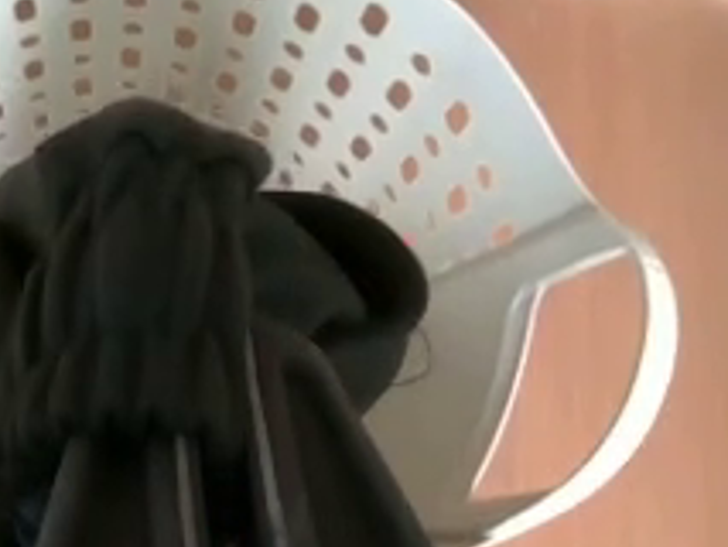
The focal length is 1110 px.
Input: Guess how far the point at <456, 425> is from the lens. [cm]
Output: 59.9 centimetres
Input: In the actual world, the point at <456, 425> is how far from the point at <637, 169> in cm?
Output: 48.5 centimetres
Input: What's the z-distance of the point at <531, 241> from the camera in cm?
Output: 61.5 centimetres
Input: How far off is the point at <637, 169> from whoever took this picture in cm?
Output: 102.0 centimetres
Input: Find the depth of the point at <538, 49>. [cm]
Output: 103.5 centimetres
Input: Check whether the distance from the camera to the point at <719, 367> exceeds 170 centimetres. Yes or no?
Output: no
